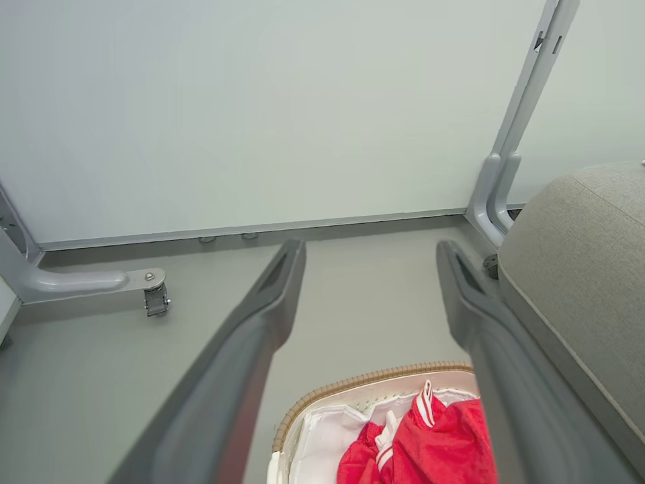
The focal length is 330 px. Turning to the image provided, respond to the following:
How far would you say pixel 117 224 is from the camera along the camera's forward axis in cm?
65.4

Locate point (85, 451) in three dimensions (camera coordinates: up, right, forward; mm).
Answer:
(-284, -320, 469)

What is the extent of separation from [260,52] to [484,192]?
60.2 cm

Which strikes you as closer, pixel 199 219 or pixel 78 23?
pixel 78 23

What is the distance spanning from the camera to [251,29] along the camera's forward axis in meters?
0.49

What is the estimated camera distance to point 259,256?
29.94 inches

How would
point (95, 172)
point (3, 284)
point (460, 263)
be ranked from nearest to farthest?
point (460, 263) → point (3, 284) → point (95, 172)

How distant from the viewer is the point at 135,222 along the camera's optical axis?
2.159ft

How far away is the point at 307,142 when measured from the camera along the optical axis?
626 millimetres

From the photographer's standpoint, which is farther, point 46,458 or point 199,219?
point 199,219

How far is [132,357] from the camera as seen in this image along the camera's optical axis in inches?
22.59

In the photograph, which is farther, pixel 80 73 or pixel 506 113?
pixel 506 113

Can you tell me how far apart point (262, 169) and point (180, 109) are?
167mm

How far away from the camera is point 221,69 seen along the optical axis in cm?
51.9

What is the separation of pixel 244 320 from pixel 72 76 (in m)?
0.59

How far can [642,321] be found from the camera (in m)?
0.36

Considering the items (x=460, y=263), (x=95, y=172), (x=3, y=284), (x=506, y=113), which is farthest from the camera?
(x=506, y=113)

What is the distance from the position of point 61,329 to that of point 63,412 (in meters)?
0.16

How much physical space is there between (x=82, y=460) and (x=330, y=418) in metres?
0.34

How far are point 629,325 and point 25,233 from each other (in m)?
0.96

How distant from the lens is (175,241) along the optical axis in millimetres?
788

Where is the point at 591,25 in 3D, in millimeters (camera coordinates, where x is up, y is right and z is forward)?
(447, 550, 576)

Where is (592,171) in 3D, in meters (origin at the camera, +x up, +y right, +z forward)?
(0.115, 0.442, 0.478)
